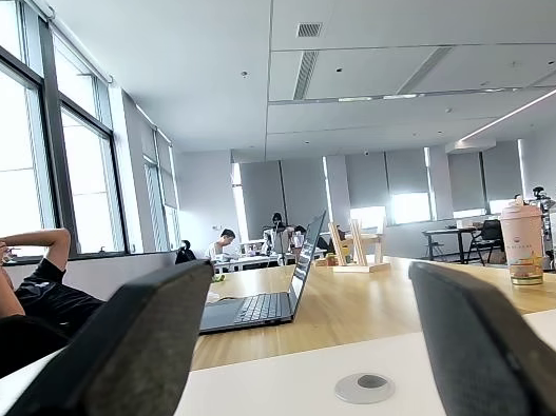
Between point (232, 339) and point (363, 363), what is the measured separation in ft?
0.793

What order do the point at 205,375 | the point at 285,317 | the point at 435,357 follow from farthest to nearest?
1. the point at 285,317
2. the point at 205,375
3. the point at 435,357

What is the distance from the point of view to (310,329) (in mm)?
476

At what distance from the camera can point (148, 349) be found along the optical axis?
62 millimetres

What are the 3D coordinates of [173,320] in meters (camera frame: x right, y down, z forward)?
(-0.024, 0.026, 0.072)

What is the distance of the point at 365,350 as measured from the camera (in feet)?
1.097

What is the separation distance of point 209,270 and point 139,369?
0.035 m

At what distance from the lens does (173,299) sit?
7.2 centimetres

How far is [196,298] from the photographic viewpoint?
0.084 metres

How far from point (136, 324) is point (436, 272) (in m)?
0.067

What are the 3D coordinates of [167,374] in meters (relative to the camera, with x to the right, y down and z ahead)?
(-0.024, 0.037, 0.069)

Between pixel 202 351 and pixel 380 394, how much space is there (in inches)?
11.12

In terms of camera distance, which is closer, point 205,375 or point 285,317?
point 205,375

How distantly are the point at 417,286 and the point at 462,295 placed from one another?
23mm

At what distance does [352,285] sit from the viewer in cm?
74.1

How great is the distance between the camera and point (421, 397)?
23.7 centimetres

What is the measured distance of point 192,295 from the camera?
0.269 ft

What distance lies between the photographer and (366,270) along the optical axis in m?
0.908

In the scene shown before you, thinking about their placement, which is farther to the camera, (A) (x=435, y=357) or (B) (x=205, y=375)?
(B) (x=205, y=375)

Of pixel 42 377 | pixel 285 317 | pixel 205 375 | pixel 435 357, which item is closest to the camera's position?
pixel 42 377

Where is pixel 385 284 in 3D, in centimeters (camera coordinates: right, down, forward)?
(25.0, 17.9, 71.1)

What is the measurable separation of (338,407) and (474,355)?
0.749 ft
